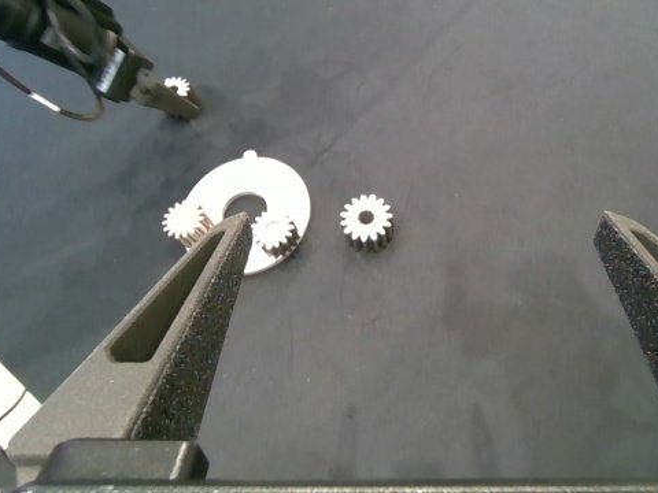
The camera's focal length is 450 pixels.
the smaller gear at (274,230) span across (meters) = 0.05
